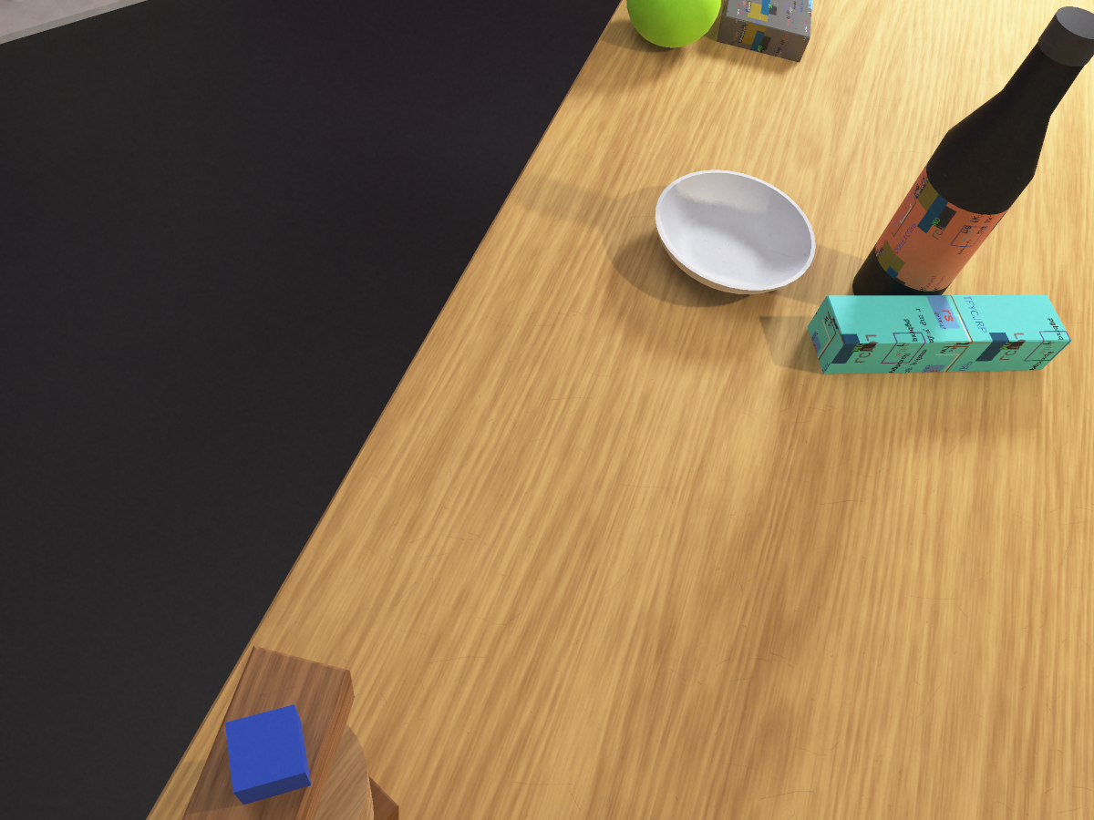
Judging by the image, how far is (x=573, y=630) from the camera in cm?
49.8

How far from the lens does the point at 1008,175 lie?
541mm

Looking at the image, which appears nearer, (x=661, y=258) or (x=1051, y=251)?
(x=661, y=258)

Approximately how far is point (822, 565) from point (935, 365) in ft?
0.62

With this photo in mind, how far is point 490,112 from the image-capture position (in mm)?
2149

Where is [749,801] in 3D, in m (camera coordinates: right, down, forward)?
(0.106, 0.204, 0.461)

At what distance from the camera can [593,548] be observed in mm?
527

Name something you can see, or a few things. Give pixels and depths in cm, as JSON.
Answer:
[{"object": "bowl", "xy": [734, 231], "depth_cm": 68.6}, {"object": "bottle", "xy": [977, 169], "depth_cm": 54.4}]

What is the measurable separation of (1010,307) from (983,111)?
0.523 ft

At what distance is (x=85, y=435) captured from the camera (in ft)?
5.05

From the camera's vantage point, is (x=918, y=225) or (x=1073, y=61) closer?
(x=1073, y=61)

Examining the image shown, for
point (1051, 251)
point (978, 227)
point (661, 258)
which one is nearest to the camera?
point (978, 227)

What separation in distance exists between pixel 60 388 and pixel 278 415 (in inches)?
15.17

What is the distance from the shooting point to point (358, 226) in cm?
189.0

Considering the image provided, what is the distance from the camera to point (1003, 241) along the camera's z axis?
28.69 inches

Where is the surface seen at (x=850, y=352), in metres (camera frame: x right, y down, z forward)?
(0.208, -0.040, 0.604)

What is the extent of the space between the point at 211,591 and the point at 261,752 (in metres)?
1.26

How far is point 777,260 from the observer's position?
67.0cm
